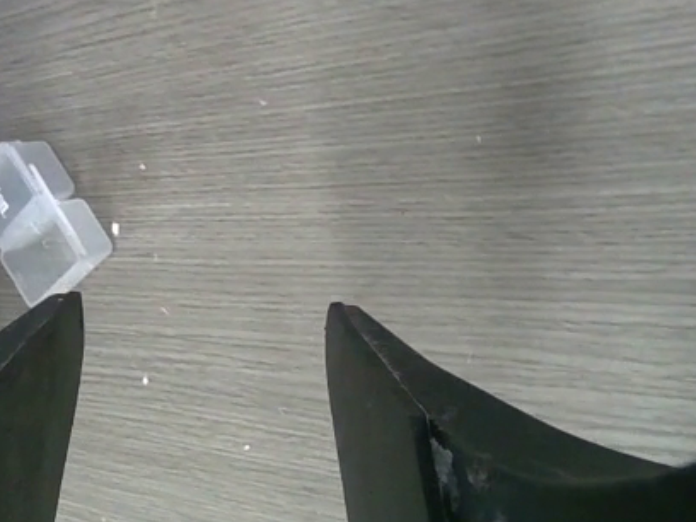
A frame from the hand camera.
Estimate how far from the lens the point at <376, 505> is.
0.10 metres
Report the point-to-point distance between the point at <483, 497> and the point at <676, 28>.
0.17 metres
Is the distance from the camera to the point at <483, 497> greater than the distance to the point at <522, 36>? Yes or no?
no
Camera distance of the point at <676, 28>?
0.19 metres
How far back from the lens is the point at <178, 215>?
0.26 metres
Estimate the camera's range to the point at <120, 509>.
0.31 metres
Check: the point at <606, 120> nearer than 0.1 metres to camera? Yes or no?
no
Work out how far the point at <522, 36> is from the point at <120, 509>.
0.25 metres
